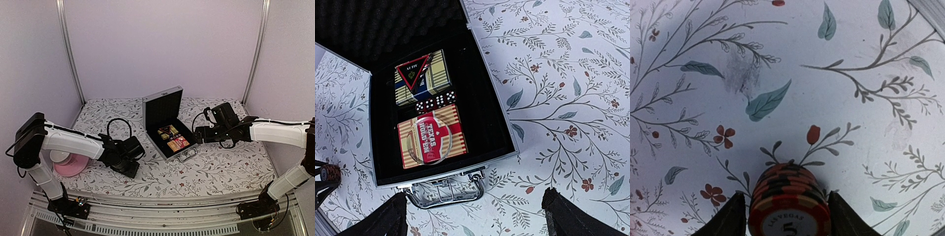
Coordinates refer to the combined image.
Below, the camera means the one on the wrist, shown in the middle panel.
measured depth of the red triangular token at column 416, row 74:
22.9cm
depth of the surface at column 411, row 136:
20.8cm
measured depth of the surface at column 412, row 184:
19.1cm
